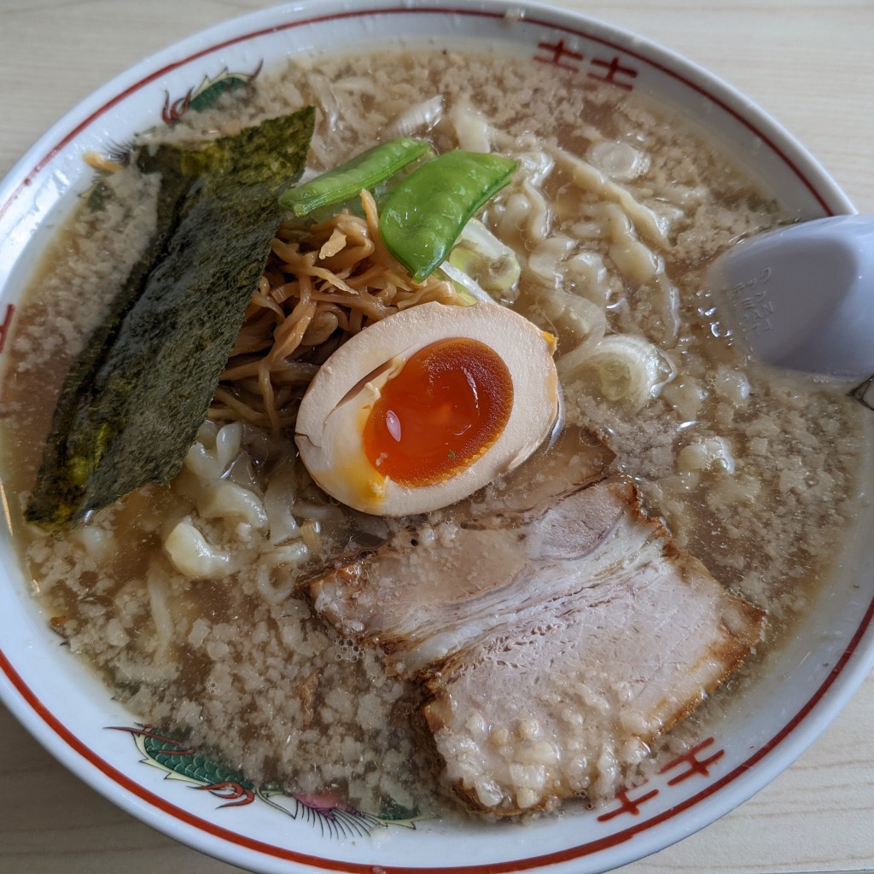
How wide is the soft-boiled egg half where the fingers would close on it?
40 mm
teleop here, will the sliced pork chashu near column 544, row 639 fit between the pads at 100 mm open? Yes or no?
yes
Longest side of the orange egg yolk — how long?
34 mm
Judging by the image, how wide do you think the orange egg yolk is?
24 mm
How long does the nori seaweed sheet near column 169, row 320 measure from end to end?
98 mm
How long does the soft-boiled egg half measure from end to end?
57 mm
